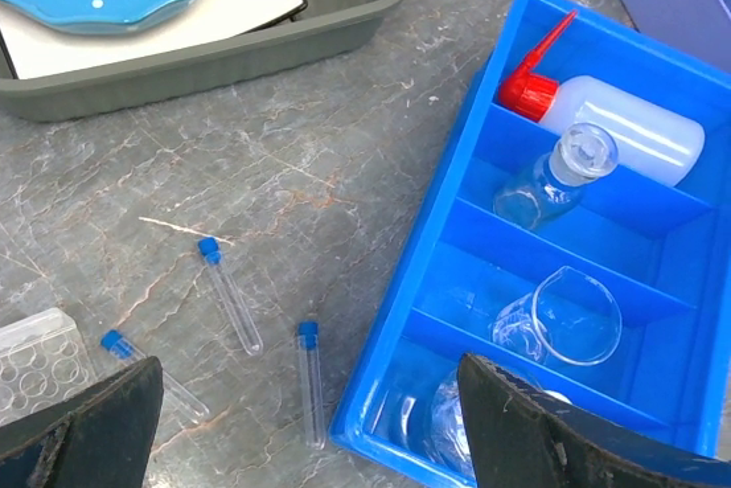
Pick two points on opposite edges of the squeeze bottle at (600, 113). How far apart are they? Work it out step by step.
Actual size ~ 14.6 cm
Endpoints: (531, 51), (676, 183)
Size in the image = sqrt((676 - 531)**2 + (183 - 51)**2) = 196 px
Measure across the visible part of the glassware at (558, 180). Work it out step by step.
Actual size ~ 4.0 cm
Endpoints: (539, 159), (578, 202)
Size in the image = sqrt((578 - 539)**2 + (202 - 159)**2) = 58 px
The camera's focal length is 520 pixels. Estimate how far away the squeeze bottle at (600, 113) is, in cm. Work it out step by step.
Depth = focal length * actual size / size in the image = 520 * 14.6 / 196 = 38.7 cm
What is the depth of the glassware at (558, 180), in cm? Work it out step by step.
Depth = focal length * actual size / size in the image = 520 * 4.0 / 58 = 35.9 cm
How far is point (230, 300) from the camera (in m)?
0.360
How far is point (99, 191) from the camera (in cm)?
36.9
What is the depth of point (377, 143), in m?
0.410
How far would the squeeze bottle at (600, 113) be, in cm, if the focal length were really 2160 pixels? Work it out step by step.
Depth = focal length * actual size / size in the image = 2160 * 14.6 / 196 = 160.9 cm
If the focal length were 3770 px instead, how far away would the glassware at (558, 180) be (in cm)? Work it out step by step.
Depth = focal length * actual size / size in the image = 3770 * 4.0 / 58 = 260.0 cm
